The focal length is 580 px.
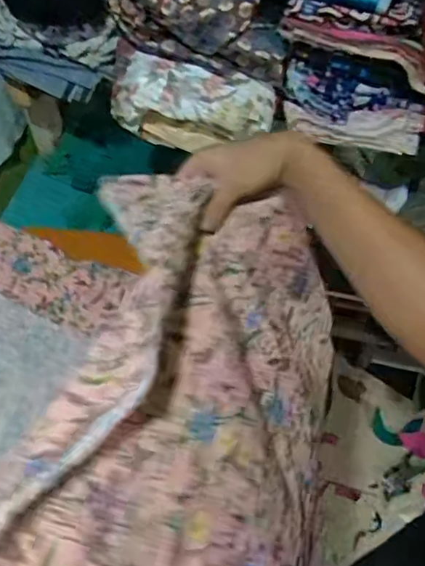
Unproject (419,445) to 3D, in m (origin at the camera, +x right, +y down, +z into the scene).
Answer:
(0.478, 0.374, 1.397)

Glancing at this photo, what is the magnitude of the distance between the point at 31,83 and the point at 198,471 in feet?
2.080

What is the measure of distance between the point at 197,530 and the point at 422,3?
0.629m

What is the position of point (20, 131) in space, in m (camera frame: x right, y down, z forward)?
(-0.357, -0.282, 1.044)

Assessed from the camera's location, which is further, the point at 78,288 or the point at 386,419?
the point at 386,419

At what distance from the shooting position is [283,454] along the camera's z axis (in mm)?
518

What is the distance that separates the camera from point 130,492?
378mm

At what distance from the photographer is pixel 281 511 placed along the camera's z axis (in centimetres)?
47.7

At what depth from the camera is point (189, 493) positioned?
407 millimetres

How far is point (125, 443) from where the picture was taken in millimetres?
387

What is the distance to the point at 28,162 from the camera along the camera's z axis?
1079mm

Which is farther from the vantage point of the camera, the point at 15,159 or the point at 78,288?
the point at 15,159

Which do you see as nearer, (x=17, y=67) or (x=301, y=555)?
(x=301, y=555)

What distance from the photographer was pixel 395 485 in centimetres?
135.2

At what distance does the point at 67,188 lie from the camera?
3.536ft

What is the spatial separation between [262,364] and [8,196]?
757 millimetres

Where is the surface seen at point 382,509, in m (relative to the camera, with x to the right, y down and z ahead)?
(0.367, 0.488, 1.316)

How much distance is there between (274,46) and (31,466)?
546mm

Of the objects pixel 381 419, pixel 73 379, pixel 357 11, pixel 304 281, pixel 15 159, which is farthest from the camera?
pixel 381 419

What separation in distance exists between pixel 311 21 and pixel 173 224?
38.6cm

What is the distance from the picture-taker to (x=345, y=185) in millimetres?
491

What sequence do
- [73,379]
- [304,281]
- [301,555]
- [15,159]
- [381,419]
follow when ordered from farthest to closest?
[381,419]
[15,159]
[304,281]
[301,555]
[73,379]

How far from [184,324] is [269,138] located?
0.586 ft
